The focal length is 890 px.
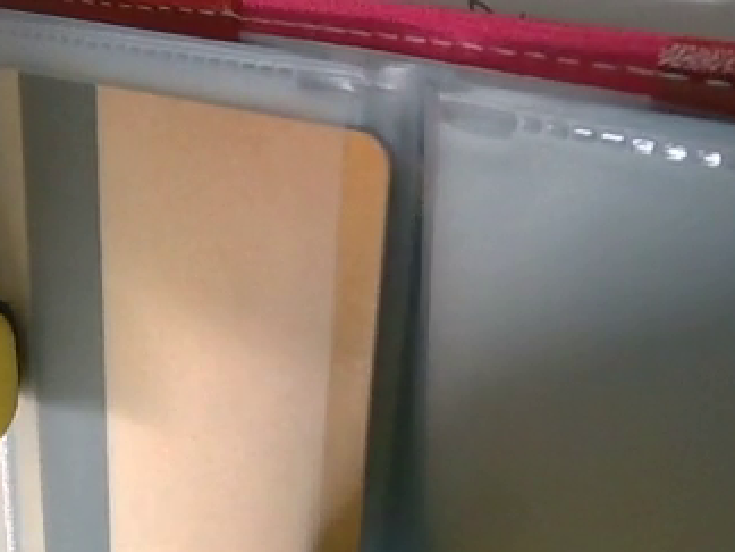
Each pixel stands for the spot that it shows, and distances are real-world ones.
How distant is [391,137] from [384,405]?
26mm

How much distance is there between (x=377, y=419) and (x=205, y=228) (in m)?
0.027

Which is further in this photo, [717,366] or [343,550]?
[343,550]

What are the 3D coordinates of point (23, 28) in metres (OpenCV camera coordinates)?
(-0.040, -0.029, 0.101)

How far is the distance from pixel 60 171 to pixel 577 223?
6.2 centimetres

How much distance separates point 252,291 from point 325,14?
28 mm

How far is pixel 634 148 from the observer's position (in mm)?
68

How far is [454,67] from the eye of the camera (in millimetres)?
77

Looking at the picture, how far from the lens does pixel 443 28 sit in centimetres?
7.7

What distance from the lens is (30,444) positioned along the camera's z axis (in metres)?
0.121

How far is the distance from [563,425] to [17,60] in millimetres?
74

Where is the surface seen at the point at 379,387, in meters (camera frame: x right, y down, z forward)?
(0.001, 0.011, 0.085)

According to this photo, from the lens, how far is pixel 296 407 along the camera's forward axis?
0.298ft

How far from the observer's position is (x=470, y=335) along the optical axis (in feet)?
0.259

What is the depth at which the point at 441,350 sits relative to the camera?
0.081 metres

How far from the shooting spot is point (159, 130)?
9.2 cm

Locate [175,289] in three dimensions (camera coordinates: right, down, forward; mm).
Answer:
(-21, 1, 96)

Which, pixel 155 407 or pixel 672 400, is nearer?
pixel 672 400

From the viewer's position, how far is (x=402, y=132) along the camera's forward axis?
3.06 inches

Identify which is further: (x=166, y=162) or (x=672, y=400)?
(x=166, y=162)
